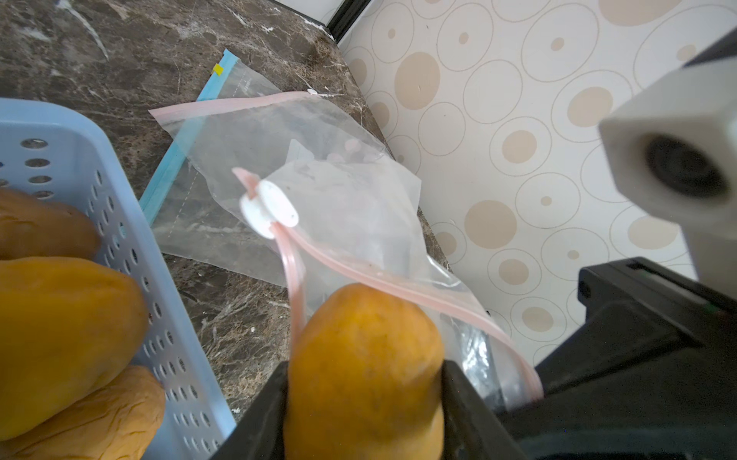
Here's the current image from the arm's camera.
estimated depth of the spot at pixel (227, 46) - 13.0 in.
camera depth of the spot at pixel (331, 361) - 2.8 in.
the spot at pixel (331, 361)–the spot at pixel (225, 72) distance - 14.0 in.
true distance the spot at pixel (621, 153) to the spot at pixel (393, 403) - 3.6 in.
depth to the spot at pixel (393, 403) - 2.7 in.
